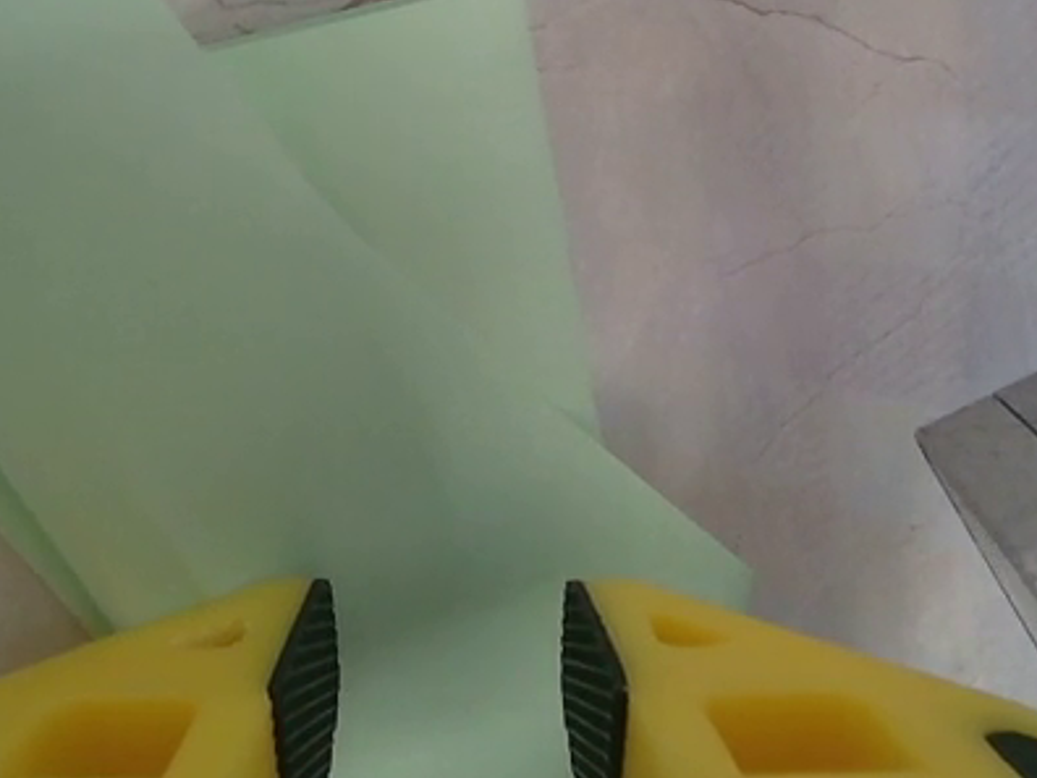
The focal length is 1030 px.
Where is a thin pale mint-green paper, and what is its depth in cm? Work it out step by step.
Location: (223, 402)
Opposite edges: (98, 601), (412, 286)
Span in the image = sqrt((412 - 98)^2 + (601 - 286)^2) = 445 px
Physical span: about 3.8 cm
Depth = focal length * physical span / span in the image = 1030 * 3.8 / 445 = 8.8 cm
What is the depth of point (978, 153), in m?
0.183
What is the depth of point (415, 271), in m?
0.098
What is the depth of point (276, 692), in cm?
7.1
